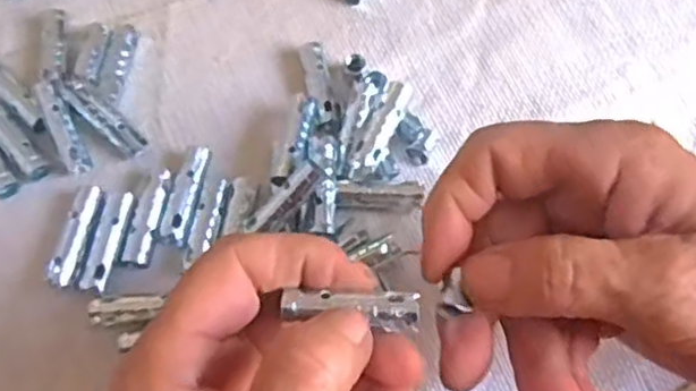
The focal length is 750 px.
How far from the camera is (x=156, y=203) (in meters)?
0.291

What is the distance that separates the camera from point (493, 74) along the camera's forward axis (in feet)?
1.051

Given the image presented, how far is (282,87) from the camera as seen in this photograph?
0.317m

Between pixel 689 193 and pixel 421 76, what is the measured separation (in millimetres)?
148

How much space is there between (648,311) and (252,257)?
0.104m

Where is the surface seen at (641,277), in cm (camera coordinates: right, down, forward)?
(7.4, 2.0, 18.8)

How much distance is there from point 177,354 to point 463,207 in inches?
3.48

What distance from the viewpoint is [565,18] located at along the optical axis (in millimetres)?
330

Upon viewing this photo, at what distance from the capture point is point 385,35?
327 mm

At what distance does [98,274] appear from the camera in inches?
11.06

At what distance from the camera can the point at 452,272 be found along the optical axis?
21.7 cm

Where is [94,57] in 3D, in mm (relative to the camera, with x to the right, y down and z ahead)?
(-105, -58, 312)

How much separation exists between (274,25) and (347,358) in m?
0.187

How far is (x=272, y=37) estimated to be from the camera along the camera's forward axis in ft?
1.073

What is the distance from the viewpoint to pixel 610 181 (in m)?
0.202

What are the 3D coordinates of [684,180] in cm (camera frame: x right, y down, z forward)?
(9.0, -0.4, 19.6)
